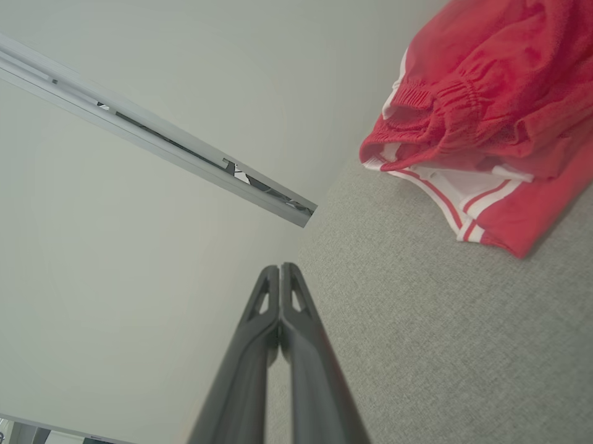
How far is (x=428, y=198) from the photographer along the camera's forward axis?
258 mm

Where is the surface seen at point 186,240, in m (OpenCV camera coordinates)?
(-0.281, 0.046, 0.757)

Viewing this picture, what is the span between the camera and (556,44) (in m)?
0.16

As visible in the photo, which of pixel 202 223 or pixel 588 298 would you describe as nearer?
pixel 588 298

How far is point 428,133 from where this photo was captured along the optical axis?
0.637 feet

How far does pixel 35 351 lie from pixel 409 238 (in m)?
1.02

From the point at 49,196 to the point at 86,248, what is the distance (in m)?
0.14

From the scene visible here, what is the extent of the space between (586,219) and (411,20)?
681mm

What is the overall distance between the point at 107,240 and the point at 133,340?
308mm

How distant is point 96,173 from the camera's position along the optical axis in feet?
2.18

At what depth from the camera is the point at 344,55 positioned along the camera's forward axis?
683 mm

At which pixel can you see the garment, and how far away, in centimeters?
(506, 116), 16.6 centimeters

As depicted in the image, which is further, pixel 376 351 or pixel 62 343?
pixel 62 343

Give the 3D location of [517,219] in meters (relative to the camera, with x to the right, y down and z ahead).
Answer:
(0.119, -0.001, 0.170)

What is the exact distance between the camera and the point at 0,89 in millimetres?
575

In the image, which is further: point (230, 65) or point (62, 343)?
point (62, 343)

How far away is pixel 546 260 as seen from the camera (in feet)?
0.53

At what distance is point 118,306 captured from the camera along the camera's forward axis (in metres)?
0.77
